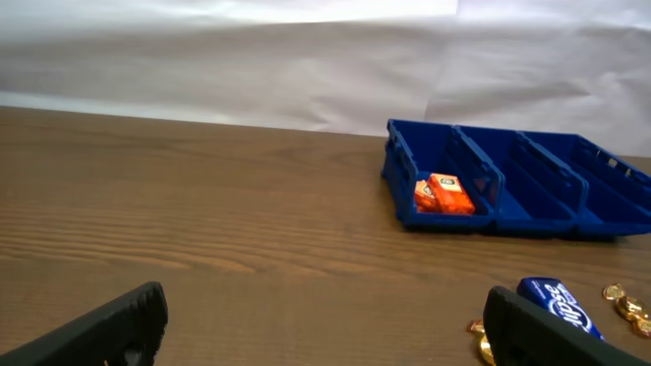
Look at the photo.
What is the projected distance from the fingertips to the orange pack near (453, 199) along the approach direction? Tell me briefly. Estimated 271 mm.
How far does the camera sit from the blue plastic three-compartment tray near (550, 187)? Tell me briefly. Close to 407 mm.
Left/right offset of the blue plastic three-compartment tray with respect to the end effector? Tell me briefly. Something like 270 mm to the right.
side-to-side offset of the orange pack near (453, 199) from fingertips
Tell me briefly. From here, 139 mm to the right.
